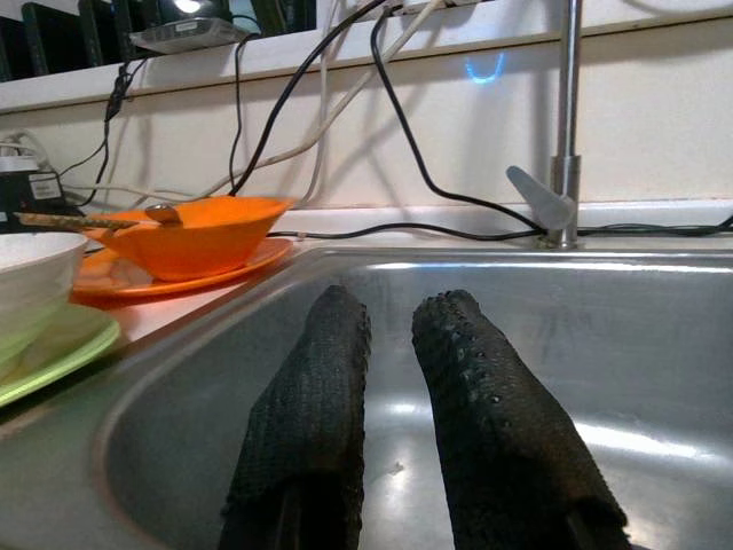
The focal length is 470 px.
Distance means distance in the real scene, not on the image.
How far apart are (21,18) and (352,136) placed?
2.036 ft

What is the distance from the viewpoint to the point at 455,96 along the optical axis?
49.7 centimetres

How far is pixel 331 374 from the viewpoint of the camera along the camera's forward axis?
0.222 ft

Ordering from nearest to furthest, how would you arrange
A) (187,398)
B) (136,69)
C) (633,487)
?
(187,398) < (633,487) < (136,69)

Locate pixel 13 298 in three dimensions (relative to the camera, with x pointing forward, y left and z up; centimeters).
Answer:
(20.9, 16.1, -1.2)

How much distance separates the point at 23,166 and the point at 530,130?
66.4cm

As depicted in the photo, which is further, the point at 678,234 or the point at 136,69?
the point at 136,69

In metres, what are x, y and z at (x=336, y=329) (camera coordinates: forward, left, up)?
(0.081, 0.005, -0.010)

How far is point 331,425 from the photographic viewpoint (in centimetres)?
6.1

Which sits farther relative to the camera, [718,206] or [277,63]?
[277,63]

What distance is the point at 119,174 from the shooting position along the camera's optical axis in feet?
2.252

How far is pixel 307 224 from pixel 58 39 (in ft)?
1.686

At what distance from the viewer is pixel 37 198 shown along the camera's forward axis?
2.101 feet

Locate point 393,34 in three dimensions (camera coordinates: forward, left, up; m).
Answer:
(0.468, -0.028, 0.243)

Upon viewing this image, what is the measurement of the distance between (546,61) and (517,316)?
10.18 inches

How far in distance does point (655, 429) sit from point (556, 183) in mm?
237

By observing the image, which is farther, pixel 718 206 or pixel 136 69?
pixel 136 69

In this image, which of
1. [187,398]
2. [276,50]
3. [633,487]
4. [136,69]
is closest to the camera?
[187,398]

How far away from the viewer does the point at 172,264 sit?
0.382m

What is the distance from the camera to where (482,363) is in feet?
0.236

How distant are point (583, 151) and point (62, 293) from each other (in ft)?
1.526

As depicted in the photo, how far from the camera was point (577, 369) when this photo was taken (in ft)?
1.374

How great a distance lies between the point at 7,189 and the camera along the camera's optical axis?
2.009 feet
